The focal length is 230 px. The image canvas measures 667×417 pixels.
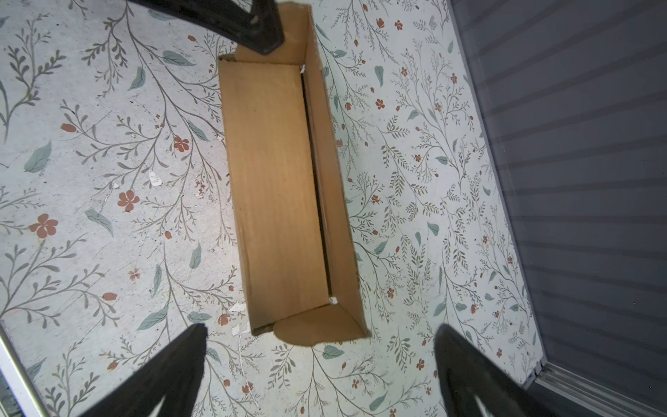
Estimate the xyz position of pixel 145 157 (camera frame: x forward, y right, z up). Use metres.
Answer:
(0.245, -0.187, 0.047)

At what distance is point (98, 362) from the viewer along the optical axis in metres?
0.22

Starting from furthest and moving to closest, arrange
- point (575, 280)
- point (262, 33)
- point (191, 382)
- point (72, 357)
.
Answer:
point (575, 280) > point (72, 357) > point (262, 33) > point (191, 382)

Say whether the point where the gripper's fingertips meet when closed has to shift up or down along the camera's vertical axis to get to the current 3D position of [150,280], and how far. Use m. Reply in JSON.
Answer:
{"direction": "down", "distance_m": 0.023}

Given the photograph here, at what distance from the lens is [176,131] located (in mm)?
258

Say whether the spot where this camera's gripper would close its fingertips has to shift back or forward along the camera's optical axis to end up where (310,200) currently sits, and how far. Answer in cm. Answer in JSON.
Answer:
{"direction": "forward", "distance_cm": 5.8}

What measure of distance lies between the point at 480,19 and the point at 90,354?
0.74 metres

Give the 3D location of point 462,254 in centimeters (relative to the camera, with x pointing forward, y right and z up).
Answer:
(43.6, 26.2, -8.6)

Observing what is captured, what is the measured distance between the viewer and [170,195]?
25.3 centimetres

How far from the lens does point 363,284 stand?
346 millimetres

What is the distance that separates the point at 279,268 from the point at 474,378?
104mm

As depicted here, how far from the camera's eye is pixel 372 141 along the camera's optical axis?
1.192 feet

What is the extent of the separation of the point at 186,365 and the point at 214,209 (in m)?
0.21

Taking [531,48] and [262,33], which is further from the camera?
[531,48]

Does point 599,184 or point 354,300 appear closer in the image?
point 354,300

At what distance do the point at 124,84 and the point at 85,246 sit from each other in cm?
15.5

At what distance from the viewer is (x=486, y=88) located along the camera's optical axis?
19.14 inches

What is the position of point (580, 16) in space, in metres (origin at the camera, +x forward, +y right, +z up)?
(0.351, 0.388, 0.264)

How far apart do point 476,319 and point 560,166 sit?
1.001 ft

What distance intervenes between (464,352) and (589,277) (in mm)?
595

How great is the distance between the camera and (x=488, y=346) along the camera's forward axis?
45.6cm

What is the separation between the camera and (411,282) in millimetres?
384

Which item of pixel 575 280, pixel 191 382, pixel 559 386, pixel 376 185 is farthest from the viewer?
pixel 559 386

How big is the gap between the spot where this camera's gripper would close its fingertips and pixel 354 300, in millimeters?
33

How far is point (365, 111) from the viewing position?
361 millimetres

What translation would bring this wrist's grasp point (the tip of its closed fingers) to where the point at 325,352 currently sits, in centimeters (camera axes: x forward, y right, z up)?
(22.2, 0.2, -13.6)

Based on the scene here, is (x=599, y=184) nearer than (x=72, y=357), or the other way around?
(x=72, y=357)
